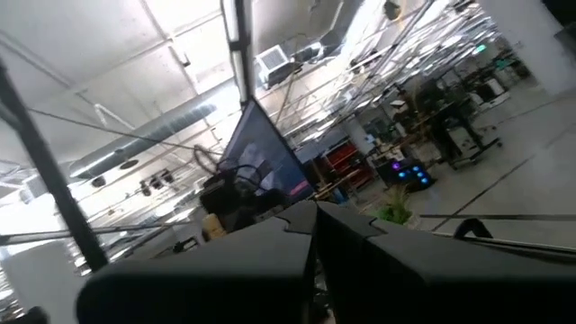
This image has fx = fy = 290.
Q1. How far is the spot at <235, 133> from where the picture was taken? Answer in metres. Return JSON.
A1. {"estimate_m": 1.338}

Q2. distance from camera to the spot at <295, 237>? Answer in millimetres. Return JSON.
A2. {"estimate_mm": 61}

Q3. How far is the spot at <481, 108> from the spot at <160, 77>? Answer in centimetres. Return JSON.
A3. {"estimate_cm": 510.3}

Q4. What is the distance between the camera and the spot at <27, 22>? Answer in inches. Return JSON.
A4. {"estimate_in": 84.9}

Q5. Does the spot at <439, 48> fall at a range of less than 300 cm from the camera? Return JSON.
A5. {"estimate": false}

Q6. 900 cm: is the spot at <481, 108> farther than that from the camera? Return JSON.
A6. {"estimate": false}

